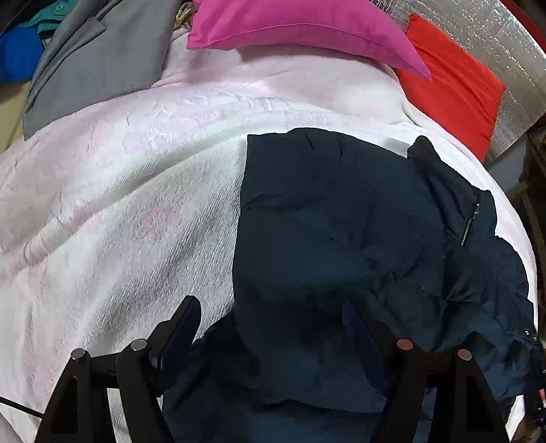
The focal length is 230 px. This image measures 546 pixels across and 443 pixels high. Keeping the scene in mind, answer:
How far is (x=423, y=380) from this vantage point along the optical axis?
0.154 ft

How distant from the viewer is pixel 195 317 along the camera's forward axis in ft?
0.321

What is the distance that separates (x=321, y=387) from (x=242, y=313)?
6.7 cm

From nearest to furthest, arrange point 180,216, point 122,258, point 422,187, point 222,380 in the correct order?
point 222,380, point 122,258, point 180,216, point 422,187

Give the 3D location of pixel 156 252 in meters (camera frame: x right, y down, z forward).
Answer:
(-0.082, 0.021, 0.144)

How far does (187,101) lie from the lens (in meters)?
0.248

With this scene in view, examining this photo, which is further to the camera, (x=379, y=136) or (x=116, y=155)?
(x=379, y=136)

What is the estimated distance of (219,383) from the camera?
0.109 metres

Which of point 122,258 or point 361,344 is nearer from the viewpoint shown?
point 361,344

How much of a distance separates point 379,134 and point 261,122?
190 millimetres

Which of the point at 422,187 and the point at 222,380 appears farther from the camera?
the point at 422,187

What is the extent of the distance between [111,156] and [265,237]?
178 mm

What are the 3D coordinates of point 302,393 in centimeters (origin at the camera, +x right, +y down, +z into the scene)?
(1.8, 10.2, 10.7)

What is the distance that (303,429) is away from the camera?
98mm

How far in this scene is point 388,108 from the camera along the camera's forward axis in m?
0.326

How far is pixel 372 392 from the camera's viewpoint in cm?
10.4

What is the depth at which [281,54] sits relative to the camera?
28.5cm

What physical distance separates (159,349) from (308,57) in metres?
0.387

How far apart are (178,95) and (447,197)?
35.1 centimetres

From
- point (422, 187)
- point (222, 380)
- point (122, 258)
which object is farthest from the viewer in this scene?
point (422, 187)

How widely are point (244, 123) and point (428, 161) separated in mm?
208

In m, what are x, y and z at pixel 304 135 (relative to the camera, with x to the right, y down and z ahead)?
(0.029, -0.080, 0.199)

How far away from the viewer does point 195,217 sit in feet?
0.538
